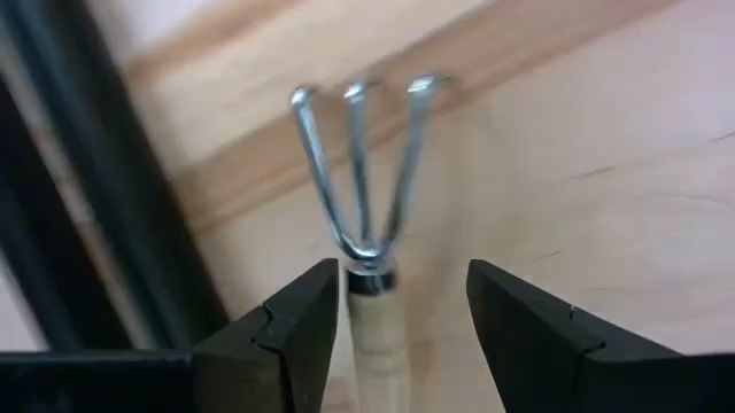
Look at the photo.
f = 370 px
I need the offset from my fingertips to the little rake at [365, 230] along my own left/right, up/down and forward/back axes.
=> Left: 1 centimetre, then up: 0 centimetres, then forward: 3 centimetres.
